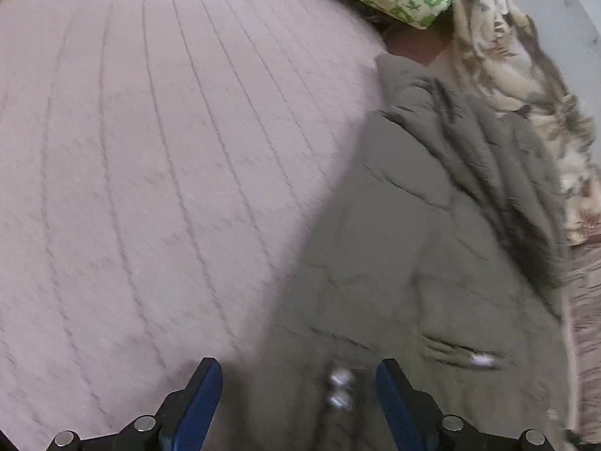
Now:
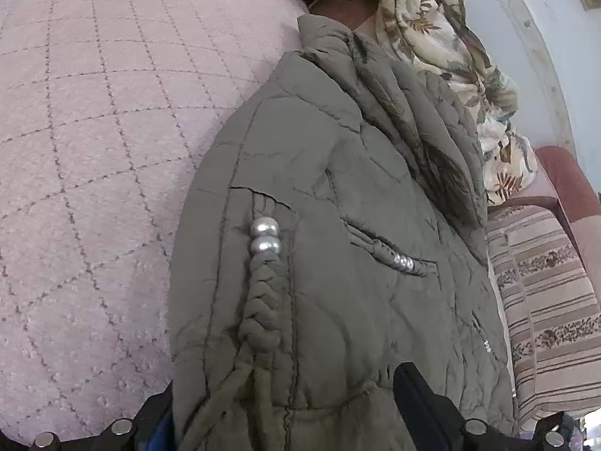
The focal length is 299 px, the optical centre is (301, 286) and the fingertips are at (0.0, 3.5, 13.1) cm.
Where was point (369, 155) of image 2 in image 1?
[457, 237]
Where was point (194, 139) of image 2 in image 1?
[278, 254]
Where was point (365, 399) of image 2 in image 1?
out of view
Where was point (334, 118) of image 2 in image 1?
[423, 199]
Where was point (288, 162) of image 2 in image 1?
[373, 284]
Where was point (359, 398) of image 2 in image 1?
out of view
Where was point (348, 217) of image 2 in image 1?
[430, 332]
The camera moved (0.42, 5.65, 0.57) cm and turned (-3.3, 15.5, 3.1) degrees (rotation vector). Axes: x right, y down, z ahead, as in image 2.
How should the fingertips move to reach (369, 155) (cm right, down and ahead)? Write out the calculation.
In image 1: (457, 237)
Lens distortion: too large to triangulate
Depth ~ 23.5 cm
Right of the camera ~ 5.8 cm
Down from the camera ~ -11.2 cm
Offset = (right, down, depth) - fingertips = (5.8, -11.2, 23.5) - (0.0, 3.5, 13.1) = (5.8, -14.7, 10.4) cm
Would closing now pinch that exact spot? no
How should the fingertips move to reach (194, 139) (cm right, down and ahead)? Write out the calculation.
In image 1: (278, 254)
Lens distortion: too large to triangulate
Depth ~ 14.2 cm
Right of the camera ~ -5.8 cm
Down from the camera ~ -8.0 cm
Offset = (right, down, depth) - fingertips = (-5.8, -8.0, 14.2) - (0.0, 3.5, 13.1) = (-5.8, -11.5, 1.1) cm
Would closing now pinch that exact spot? no
